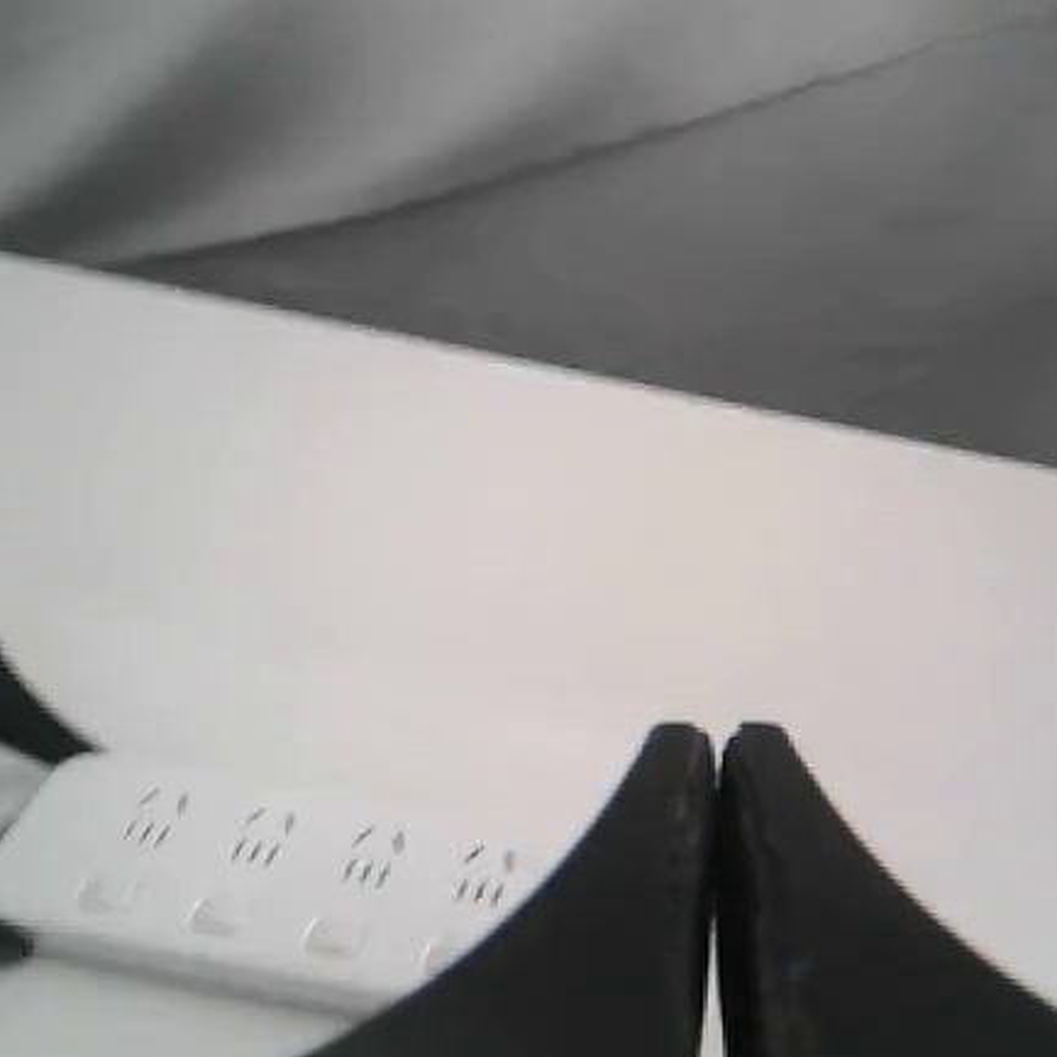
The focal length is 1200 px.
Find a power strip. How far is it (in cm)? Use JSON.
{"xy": [308, 897], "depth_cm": 43.1}
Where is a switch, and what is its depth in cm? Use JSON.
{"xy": [330, 938], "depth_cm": 41.9}
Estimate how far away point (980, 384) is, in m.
0.903
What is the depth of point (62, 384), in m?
0.678
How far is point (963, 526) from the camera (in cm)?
61.1
